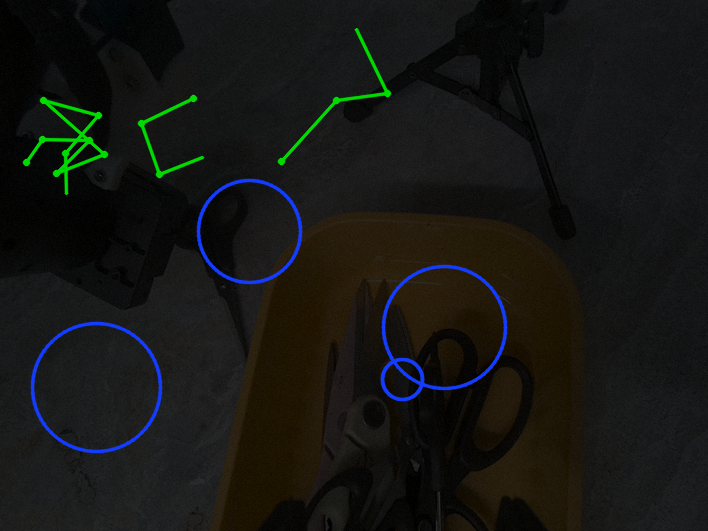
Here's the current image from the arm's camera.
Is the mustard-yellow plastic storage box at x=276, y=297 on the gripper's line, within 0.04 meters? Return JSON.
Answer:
{"value": false}
